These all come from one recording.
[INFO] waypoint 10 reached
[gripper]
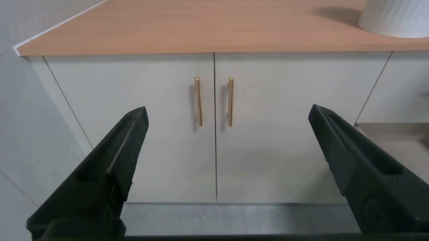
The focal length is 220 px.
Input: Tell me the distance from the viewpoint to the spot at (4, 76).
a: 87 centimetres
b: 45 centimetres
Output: b: 45 centimetres
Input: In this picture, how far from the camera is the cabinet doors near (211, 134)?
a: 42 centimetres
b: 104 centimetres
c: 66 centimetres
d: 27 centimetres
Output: c: 66 centimetres
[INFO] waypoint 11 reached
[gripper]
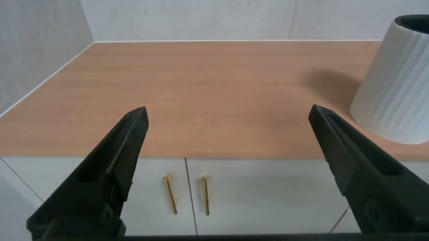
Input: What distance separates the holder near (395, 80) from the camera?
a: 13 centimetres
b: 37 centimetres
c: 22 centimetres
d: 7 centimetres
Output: b: 37 centimetres
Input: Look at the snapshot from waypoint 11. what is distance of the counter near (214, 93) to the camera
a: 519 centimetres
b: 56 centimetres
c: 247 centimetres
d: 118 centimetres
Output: b: 56 centimetres
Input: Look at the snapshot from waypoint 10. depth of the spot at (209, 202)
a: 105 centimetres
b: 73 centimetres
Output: a: 105 centimetres
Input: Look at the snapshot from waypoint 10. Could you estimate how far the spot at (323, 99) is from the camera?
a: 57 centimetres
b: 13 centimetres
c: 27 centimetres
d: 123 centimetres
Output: a: 57 centimetres
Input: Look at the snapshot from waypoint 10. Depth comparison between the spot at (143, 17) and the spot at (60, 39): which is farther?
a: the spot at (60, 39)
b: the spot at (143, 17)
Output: b: the spot at (143, 17)
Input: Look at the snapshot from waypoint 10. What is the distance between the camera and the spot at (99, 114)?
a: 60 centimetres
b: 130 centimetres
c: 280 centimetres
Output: a: 60 centimetres
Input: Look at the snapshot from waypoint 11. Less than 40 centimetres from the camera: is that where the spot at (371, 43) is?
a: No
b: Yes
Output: a: No
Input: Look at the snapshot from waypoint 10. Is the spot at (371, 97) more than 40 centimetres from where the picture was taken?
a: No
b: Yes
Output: b: Yes
